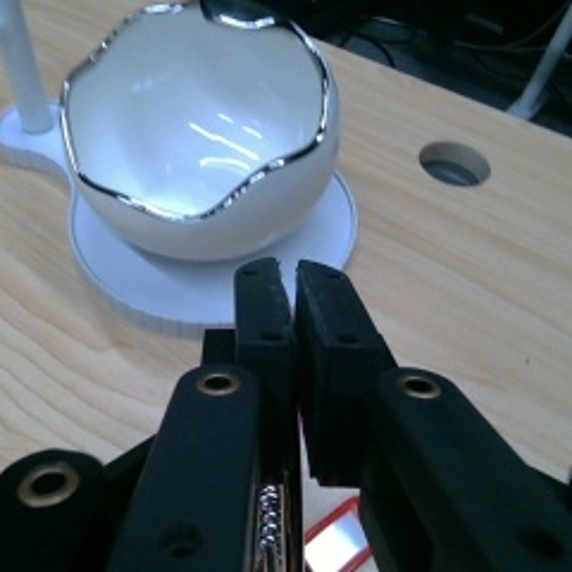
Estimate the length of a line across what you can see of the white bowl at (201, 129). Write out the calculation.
Actual span ~ 12.9 cm
Edge pixels: (63, 129), (337, 129)
Apparent span = 337 - 63 = 274 px
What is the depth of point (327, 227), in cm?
30.0
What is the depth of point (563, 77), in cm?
164.0
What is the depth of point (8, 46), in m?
0.30
